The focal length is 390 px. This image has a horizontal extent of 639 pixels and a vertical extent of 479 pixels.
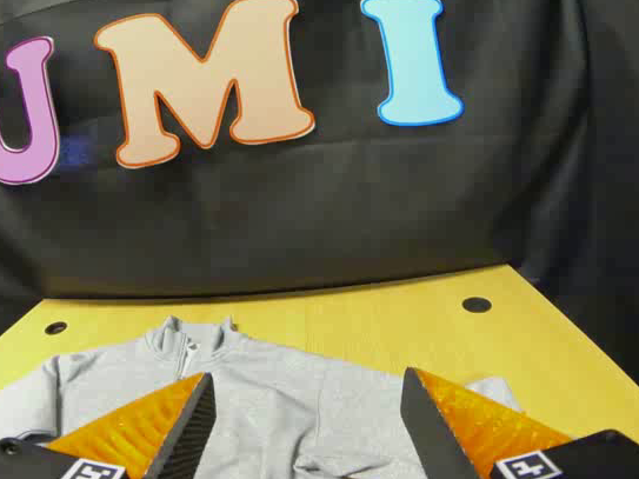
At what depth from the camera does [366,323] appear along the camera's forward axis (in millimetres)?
636

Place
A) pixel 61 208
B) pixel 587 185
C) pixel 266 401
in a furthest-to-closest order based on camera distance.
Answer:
pixel 587 185, pixel 61 208, pixel 266 401

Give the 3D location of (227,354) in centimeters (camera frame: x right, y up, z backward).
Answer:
(-14.1, -20.5, -55.2)

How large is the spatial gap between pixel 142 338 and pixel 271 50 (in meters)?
0.613

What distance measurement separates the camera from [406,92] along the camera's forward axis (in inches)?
25.00

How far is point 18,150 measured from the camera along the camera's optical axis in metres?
0.550

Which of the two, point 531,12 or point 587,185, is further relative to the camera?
point 587,185

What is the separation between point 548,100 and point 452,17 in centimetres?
29.9

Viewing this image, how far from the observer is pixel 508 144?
681 mm

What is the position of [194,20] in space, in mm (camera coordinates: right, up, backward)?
(-216, 433, -531)

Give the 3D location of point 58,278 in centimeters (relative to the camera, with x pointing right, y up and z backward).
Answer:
(-57.1, -10.5, -68.3)

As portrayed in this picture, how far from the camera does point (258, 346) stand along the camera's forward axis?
1.864ft

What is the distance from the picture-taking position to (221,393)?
1.543 ft

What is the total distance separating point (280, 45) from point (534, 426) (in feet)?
2.223

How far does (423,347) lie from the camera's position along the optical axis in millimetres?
551

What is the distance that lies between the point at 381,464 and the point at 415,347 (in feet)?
0.790

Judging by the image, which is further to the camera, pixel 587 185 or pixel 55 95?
pixel 587 185

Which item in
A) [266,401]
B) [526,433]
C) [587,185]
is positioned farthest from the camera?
[587,185]

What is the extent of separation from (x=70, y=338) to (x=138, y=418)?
67.8 centimetres

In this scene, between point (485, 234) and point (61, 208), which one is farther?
point (485, 234)

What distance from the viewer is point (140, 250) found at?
27.10 inches

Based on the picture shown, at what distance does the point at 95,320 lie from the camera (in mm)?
672

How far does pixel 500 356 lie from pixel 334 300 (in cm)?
33.0
